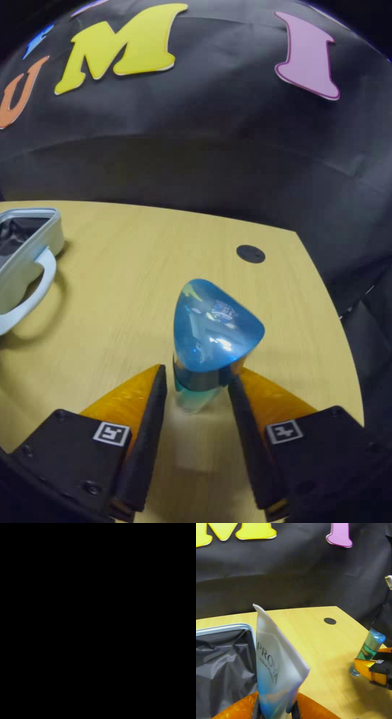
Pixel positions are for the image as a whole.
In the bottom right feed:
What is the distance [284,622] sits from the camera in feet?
1.70

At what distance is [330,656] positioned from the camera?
1.230 feet

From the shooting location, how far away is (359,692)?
10.45 inches

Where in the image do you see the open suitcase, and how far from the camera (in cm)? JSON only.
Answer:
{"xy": [208, 632], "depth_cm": 31.7}

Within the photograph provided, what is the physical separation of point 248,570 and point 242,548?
0.10 meters

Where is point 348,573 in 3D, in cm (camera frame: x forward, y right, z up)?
(60.9, 27.6, 28.0)

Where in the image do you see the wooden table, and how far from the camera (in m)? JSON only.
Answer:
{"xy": [329, 651], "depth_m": 0.395}

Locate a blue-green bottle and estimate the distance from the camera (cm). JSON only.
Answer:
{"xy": [370, 644], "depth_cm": 25.2}

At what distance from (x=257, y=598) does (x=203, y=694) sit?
442 mm

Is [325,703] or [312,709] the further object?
[325,703]

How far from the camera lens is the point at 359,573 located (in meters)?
0.61

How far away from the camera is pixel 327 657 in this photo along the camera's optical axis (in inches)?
14.49

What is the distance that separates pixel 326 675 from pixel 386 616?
0.68 metres

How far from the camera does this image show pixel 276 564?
48.2 centimetres

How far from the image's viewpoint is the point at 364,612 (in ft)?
2.37

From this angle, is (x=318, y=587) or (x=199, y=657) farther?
(x=318, y=587)

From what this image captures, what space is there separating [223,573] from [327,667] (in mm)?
498

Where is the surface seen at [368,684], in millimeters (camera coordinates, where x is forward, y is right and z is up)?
(289, 209, -184)

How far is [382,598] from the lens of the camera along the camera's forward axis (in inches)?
26.46

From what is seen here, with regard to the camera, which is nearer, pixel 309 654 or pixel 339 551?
pixel 309 654
